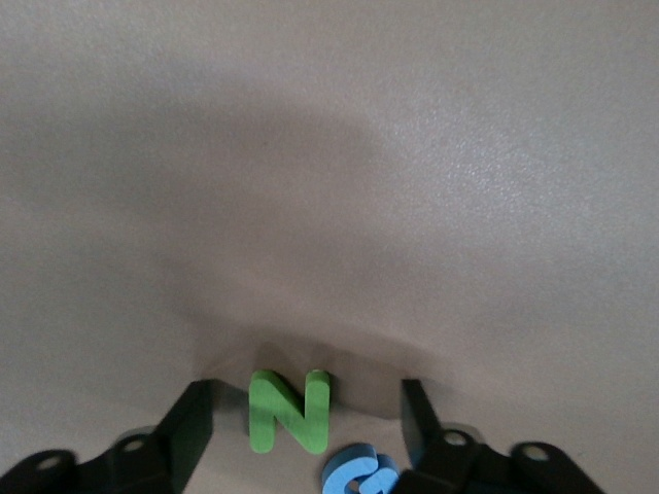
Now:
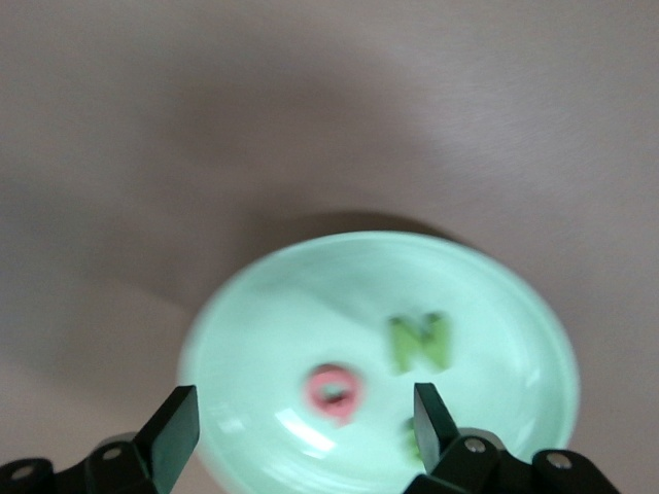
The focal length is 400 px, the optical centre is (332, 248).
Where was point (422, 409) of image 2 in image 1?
on the gripper
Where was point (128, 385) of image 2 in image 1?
out of view
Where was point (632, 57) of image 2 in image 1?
out of view
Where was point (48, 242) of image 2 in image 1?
[609, 460]
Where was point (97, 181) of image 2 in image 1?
out of view
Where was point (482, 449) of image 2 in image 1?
on the gripper
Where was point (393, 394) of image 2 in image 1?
out of view
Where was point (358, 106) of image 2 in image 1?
out of view
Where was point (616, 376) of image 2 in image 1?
out of view
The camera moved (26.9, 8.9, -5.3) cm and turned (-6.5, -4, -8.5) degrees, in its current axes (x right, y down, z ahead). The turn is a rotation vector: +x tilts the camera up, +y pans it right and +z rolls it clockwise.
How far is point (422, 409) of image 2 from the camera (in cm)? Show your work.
In image 1: it moves with the camera, so can't triangulate
Depth by eye ≈ 13.1 cm
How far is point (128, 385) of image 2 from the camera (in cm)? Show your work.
In image 1: out of view, so can't triangulate
Depth by eye ≈ 24.7 cm
